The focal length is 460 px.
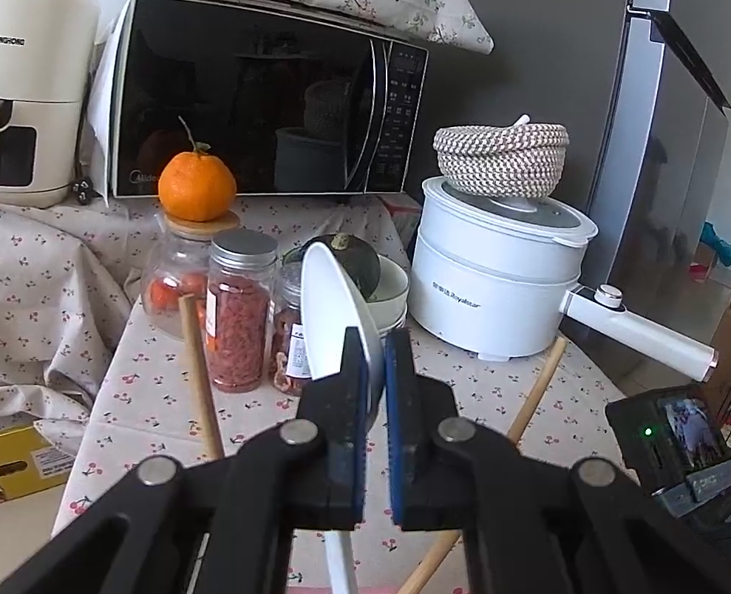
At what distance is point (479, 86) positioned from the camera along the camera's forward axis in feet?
2.493

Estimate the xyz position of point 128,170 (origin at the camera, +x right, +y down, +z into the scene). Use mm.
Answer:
(-275, -137, 459)

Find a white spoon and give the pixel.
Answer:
[338, 325]

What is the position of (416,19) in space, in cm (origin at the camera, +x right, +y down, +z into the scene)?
(7.2, -38.7, 55.1)

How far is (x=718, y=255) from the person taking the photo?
199.3cm

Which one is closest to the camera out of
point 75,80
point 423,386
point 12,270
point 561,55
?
point 423,386

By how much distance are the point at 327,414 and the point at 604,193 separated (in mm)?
667

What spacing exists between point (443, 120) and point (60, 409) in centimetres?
83.4

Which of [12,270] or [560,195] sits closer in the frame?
[12,270]

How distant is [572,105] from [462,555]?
0.649 metres

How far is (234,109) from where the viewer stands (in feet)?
1.654

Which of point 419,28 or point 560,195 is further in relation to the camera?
point 560,195

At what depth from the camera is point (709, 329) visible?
1597mm

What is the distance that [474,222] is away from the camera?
1.549 ft

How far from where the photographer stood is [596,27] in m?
0.552

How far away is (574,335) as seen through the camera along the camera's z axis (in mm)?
675

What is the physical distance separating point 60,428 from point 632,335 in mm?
726

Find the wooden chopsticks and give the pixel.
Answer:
[200, 391]

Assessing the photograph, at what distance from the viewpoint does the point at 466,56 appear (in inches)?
30.13
